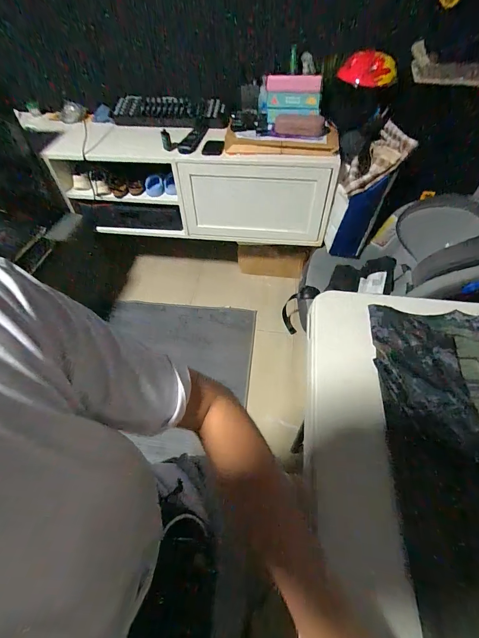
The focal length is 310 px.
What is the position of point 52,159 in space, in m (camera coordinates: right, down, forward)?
(-0.706, -0.604, 1.159)

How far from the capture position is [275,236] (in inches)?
50.26

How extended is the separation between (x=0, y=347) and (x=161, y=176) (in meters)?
1.114

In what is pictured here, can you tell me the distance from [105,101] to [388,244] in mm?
1298

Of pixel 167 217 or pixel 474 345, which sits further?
pixel 167 217

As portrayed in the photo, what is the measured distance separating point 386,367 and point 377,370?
0.044 feet

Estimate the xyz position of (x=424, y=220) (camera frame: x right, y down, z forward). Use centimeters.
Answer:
(65.6, -34.9, 108.6)

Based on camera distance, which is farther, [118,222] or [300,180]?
[118,222]

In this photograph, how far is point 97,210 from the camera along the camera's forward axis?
4.223 ft

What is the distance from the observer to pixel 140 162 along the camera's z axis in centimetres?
112.9

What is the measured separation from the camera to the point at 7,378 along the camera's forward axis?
212 millimetres

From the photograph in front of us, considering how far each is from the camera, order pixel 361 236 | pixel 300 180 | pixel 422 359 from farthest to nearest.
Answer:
pixel 361 236 → pixel 300 180 → pixel 422 359

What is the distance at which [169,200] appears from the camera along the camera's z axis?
1224mm

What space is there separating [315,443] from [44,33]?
165.4 cm

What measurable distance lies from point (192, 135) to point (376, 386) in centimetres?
116.6

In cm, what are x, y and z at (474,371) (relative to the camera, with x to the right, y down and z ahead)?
(32.9, 7.3, 43.0)

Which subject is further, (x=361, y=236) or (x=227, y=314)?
(x=227, y=314)

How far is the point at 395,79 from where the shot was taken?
3.160ft

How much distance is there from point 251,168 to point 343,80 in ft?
1.308

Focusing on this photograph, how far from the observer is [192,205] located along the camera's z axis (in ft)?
4.041

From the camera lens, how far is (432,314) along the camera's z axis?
49.9 cm

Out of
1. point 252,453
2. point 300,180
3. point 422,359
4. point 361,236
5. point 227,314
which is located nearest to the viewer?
point 252,453

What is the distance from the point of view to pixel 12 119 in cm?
109.2
